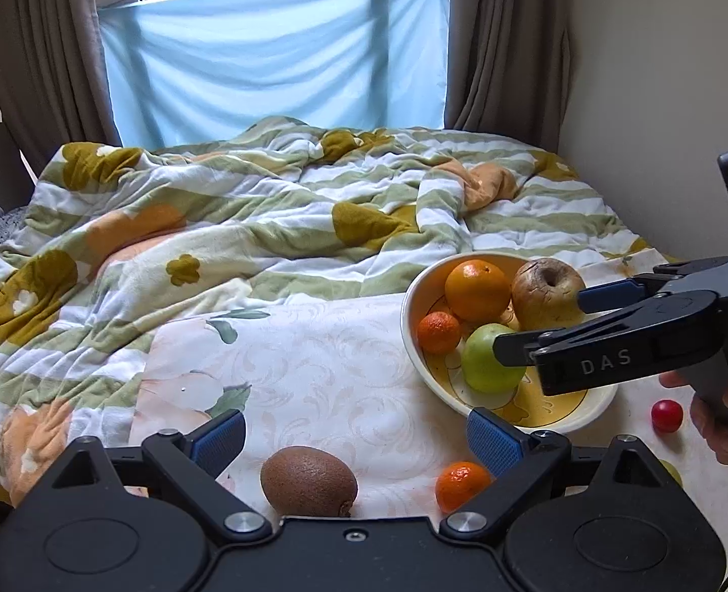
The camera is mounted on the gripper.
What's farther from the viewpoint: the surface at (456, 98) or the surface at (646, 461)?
Farther: the surface at (456, 98)
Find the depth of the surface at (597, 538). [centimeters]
It's 4.7 cm away.
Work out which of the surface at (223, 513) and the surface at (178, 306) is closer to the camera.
the surface at (223, 513)
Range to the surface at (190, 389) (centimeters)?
About 28.6 cm from the camera.
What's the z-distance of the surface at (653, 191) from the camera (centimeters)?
It's about 82.4 cm away.
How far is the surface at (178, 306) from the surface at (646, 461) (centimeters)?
66.9 cm
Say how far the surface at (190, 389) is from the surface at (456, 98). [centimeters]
137.7 cm or so.
